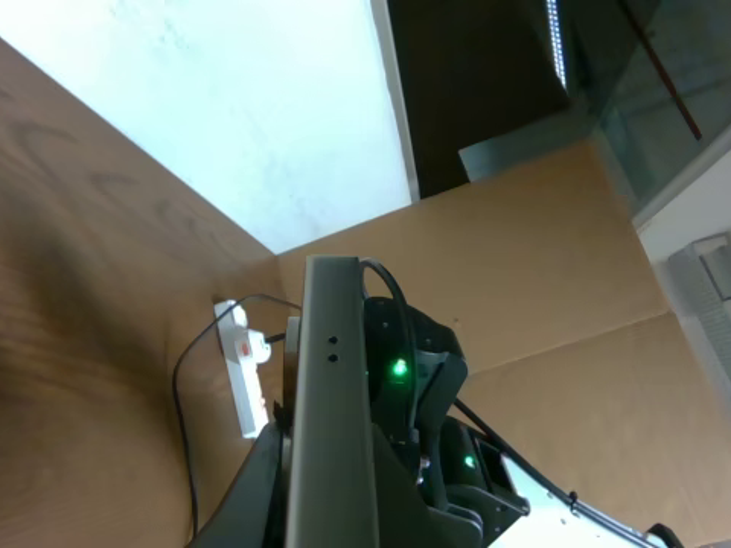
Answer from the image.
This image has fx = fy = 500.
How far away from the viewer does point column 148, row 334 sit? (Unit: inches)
21.6 inches
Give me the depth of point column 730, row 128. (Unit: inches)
59.9 inches
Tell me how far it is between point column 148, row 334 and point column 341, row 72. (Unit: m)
0.424 meters
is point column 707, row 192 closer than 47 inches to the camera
nope
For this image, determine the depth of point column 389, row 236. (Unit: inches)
45.0 inches
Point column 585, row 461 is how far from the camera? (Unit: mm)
939 millimeters
